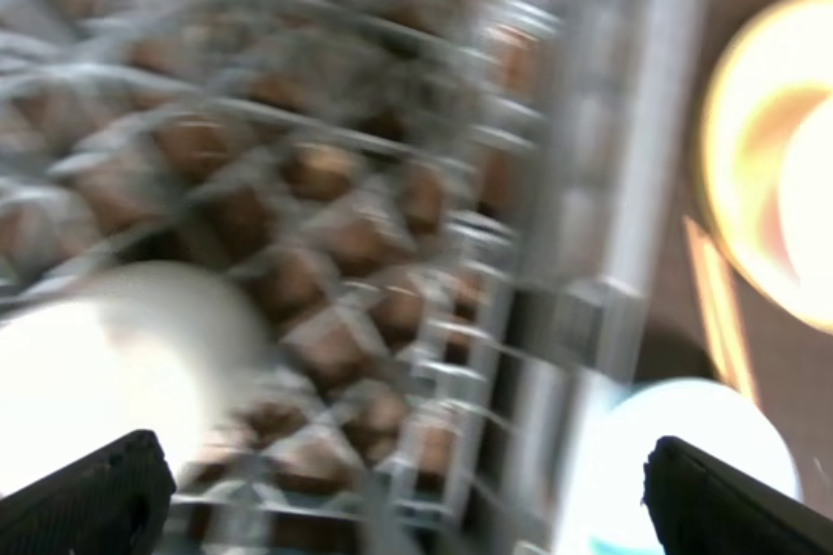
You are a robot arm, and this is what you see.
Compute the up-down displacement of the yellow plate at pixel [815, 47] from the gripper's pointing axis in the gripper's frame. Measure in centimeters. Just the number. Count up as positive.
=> 6.6
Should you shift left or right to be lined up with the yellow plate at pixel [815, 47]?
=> right
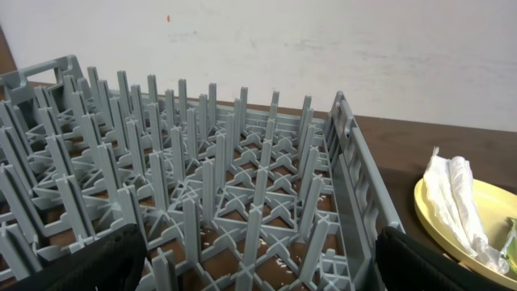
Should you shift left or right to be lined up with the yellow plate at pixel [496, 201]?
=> right
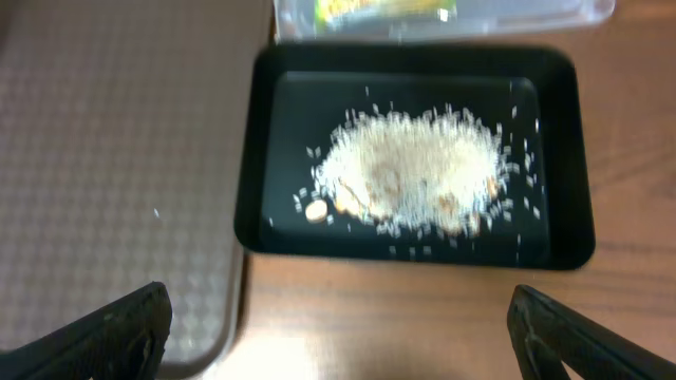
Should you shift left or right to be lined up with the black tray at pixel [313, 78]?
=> left
